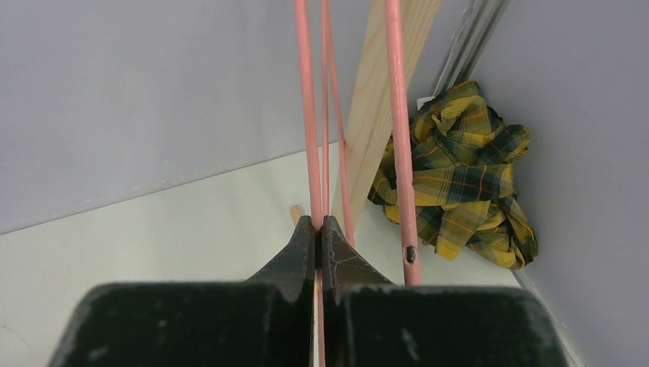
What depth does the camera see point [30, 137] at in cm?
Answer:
39.7 centimeters
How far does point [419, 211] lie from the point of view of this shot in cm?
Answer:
45.3 centimeters
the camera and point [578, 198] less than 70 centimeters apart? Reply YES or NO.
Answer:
YES
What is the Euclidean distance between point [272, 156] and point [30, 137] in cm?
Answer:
33.4 centimeters
